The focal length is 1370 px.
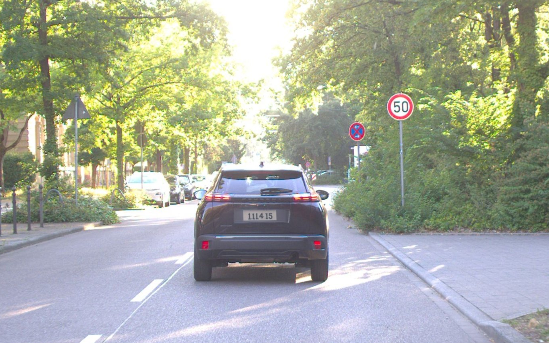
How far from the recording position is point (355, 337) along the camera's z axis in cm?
1238

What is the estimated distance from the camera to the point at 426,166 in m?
32.7

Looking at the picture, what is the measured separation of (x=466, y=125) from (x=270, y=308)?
60.6 feet

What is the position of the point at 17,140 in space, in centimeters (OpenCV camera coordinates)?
(-1414, -170, 7608)

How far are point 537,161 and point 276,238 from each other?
12215 mm

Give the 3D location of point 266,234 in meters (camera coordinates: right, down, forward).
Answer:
(-0.09, 0.78, 16.98)

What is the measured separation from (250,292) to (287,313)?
7.29 ft

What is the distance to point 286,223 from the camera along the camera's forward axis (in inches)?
670

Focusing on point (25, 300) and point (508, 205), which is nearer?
point (25, 300)

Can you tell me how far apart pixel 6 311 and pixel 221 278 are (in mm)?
3416

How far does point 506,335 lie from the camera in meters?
11.9

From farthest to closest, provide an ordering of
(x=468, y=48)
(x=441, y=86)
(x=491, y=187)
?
(x=468, y=48)
(x=441, y=86)
(x=491, y=187)

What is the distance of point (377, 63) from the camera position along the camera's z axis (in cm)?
4888

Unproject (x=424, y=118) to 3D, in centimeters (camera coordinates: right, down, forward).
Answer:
(413, -145, 3771)

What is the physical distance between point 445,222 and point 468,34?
13.8 meters

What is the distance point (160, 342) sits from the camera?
1211cm

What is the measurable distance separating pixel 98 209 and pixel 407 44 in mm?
12617

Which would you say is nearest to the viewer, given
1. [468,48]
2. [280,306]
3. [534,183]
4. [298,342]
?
[298,342]

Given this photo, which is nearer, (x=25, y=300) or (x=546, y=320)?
(x=546, y=320)

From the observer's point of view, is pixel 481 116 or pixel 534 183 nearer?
pixel 534 183

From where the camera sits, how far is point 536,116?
30.7 m

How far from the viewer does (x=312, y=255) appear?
1872 centimetres

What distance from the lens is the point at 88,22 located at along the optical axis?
3868cm
